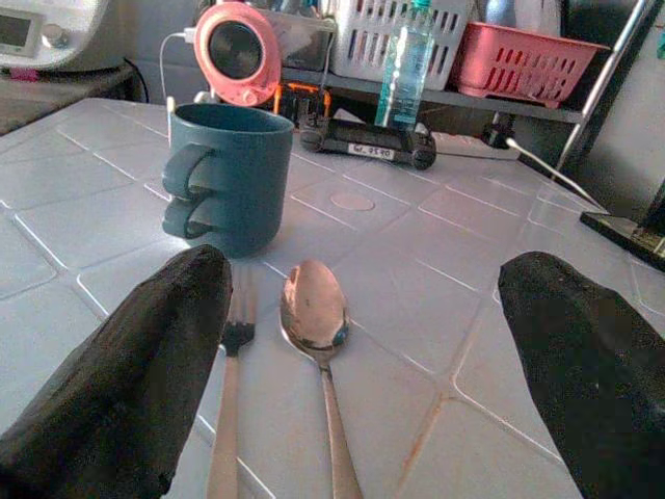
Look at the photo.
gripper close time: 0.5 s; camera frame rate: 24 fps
Q1. How far from the camera would you say the surface at (602, 465) is in cm? Leave out the unit.
A1. 6.7

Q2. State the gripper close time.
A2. 0.5 s

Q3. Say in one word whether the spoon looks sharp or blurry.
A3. Sharp

Q4. Tell me by how much the fork at pixel (231, 416) is farther from the camera than the surface at (171, 316). I need it in cm. Leave out the unit.
A4. 10.5

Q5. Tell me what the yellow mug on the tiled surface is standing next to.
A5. The mug is actually teal, not yellow, and it stands near the fork and spoon.

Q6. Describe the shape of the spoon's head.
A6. The spoon's head is an oval.

